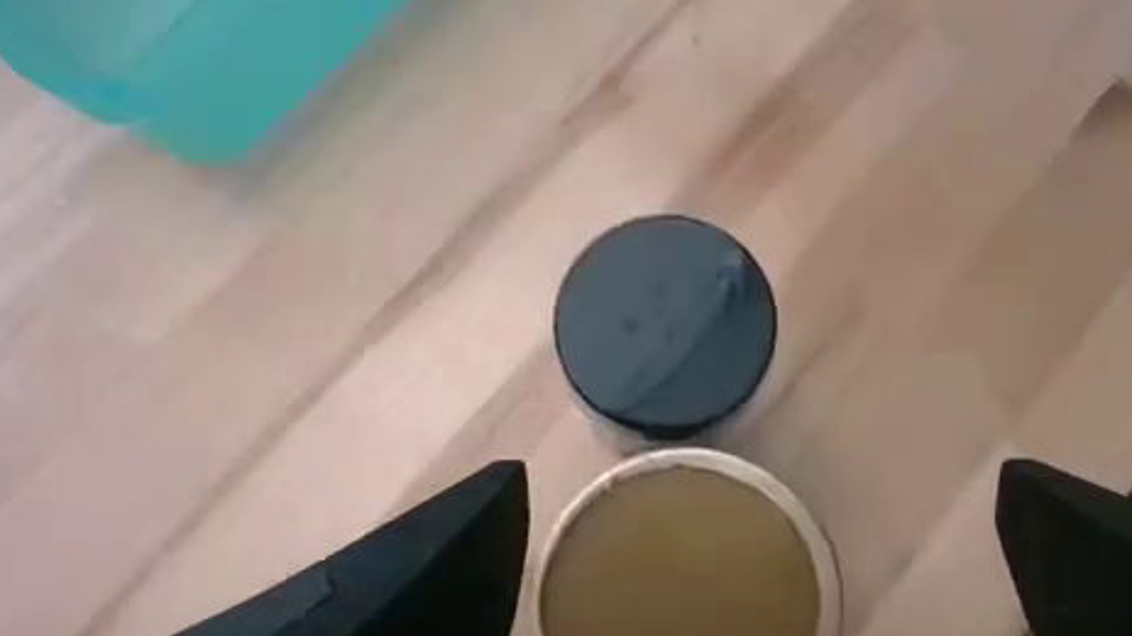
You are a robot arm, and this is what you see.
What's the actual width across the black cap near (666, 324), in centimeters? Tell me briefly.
To fit around the black cap near (666, 324), the fingers should spread 4.4 cm.
